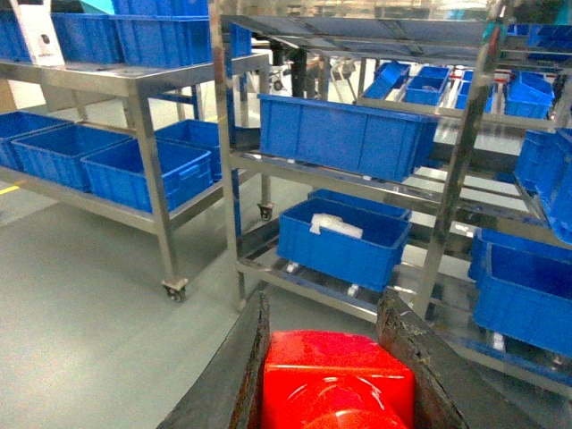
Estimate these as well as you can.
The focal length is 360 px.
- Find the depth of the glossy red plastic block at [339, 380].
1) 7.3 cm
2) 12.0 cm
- 1)
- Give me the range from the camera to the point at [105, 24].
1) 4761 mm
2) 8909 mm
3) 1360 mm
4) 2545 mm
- 3)
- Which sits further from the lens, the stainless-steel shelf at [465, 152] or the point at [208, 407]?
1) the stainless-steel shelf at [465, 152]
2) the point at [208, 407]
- 1)
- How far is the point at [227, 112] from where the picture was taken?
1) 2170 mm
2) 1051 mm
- 2)
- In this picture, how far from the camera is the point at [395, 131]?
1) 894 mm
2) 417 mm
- 1)
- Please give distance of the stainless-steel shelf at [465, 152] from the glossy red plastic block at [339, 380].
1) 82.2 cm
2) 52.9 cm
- 1)
